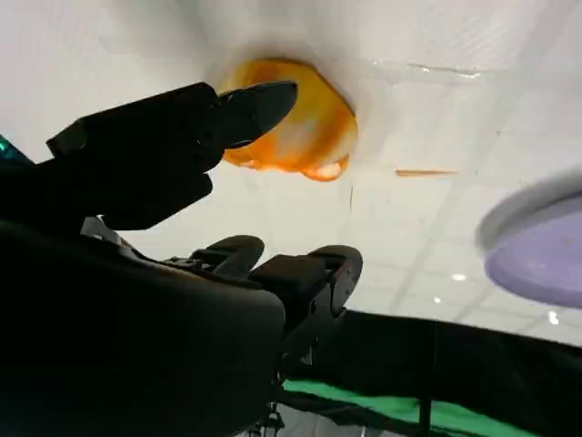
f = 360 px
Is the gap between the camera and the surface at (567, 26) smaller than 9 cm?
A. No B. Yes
A. No
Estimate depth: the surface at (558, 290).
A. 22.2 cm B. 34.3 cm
B. 34.3 cm
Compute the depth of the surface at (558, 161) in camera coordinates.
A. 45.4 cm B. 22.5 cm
B. 22.5 cm
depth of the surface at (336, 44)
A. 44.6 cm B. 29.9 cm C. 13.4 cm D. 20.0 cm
D. 20.0 cm
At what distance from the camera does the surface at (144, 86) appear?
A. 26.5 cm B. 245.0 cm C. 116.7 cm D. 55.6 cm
A. 26.5 cm
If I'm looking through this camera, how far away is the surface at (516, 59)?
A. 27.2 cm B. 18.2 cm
B. 18.2 cm
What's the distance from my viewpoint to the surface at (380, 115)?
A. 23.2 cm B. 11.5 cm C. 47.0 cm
A. 23.2 cm
